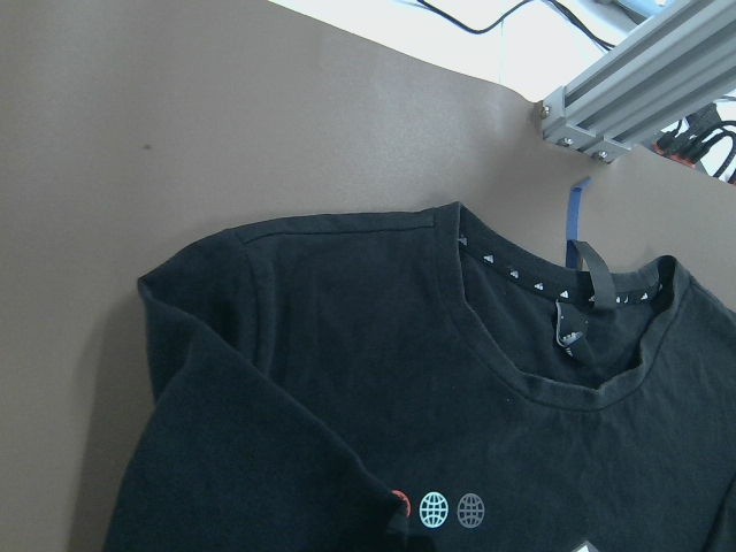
the surface at (495, 384)/the surface at (552, 130) farther from lens	The surface at (552, 130)
the surface at (604, 518) vs the surface at (150, 192) farther	The surface at (604, 518)
distance the surface at (150, 192) to the surface at (619, 60)	0.283 m
Euclidean the surface at (682, 489)–the surface at (604, 518)	0.072 m
viewer distance to the surface at (619, 60)	0.325 m
camera depth of the surface at (424, 181)	0.337 m
spatial distance the surface at (495, 384) to the surface at (552, 130)	0.185 m
